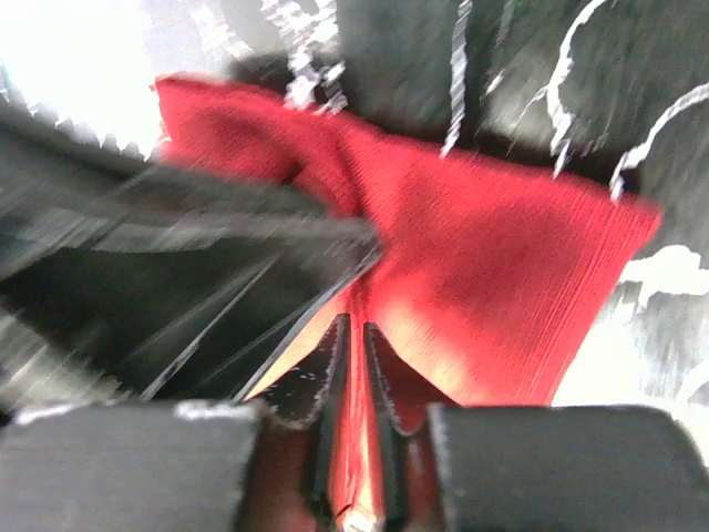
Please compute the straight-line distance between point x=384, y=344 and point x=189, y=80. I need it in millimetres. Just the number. 111
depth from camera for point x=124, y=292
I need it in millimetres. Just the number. 90
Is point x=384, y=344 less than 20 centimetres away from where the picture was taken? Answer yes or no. Yes.
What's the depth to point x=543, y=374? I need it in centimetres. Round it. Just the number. 13
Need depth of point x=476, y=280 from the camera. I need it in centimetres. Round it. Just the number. 13
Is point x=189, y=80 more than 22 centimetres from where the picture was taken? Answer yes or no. No.
